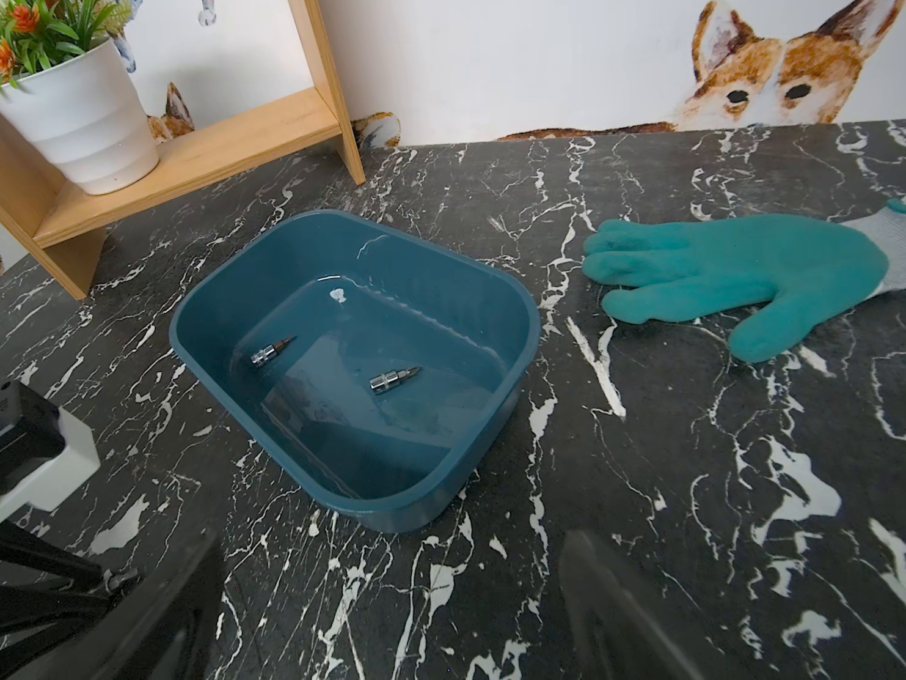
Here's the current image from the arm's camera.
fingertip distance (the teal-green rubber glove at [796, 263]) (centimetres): 33.0
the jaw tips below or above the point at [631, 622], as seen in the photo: above
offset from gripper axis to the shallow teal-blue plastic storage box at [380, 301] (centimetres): left 1.4 and down 6.0
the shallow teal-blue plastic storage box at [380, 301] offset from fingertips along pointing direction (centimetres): 26.3
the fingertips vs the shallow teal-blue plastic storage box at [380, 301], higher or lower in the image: lower
